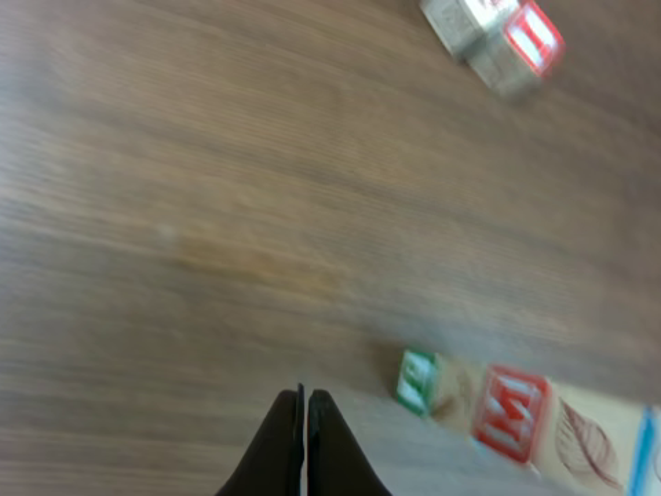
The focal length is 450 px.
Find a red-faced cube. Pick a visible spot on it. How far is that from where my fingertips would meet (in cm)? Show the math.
Where the fingertips would meet: at (304, 411), depth ≈ 9.5 cm
Red-faced cube: at (517, 59), depth ≈ 23.3 cm
Ahead = object depth − fingertip depth = 23.3 − 9.5 = 13.8 cm
Right of the fingertips ≈ 11.1 cm
Down from the fingertips ≈ -13.3 cm
Distance = √(ahead² + right² + down²) = √(13.8² + 11.1² + (-13.3)²) = 22.1 cm
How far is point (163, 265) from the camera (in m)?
0.198
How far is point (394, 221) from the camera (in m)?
0.236
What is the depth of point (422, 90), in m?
0.247
